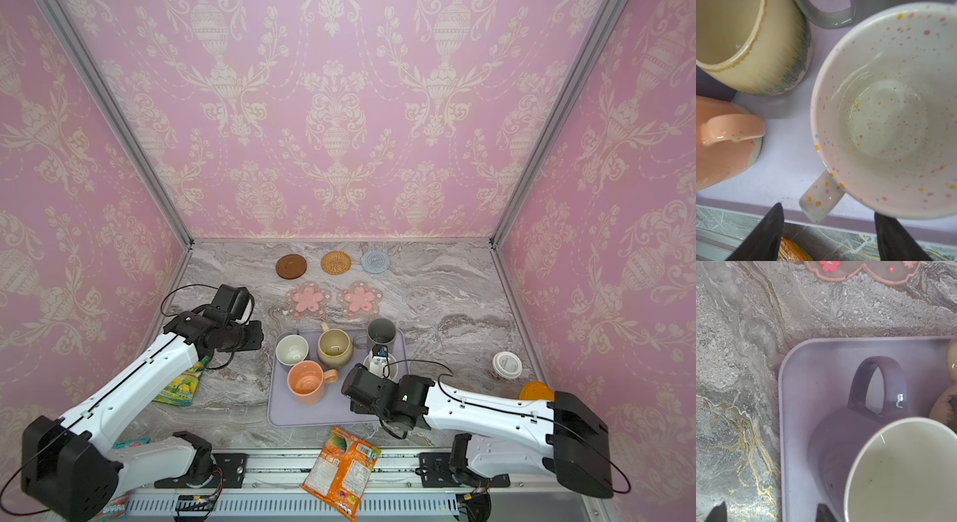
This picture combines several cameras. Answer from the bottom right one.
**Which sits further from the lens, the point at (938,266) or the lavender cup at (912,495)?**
The point at (938,266)

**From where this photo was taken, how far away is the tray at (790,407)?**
221 mm

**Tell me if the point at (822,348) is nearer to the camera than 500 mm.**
Yes

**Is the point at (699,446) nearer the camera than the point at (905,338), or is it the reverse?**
The point at (699,446)

